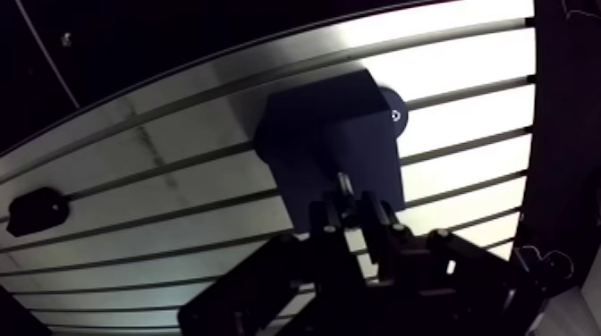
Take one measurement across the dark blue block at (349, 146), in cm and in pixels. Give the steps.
Physical span ~ 7.6 cm
Edges: (267, 165), (399, 135)
Span in pixels = sqrt((399 - 267)**2 + (165 - 135)**2) = 135 px
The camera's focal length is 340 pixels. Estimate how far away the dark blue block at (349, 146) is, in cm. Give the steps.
Depth = focal length * physical span / span in pixels = 340 * 7.6 / 135 = 19.1 cm
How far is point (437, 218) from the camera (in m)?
0.31
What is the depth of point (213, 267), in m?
0.36
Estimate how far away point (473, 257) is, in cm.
11.3
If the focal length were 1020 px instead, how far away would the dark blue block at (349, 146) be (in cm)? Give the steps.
Depth = focal length * physical span / span in pixels = 1020 * 7.6 / 135 = 57.4 cm
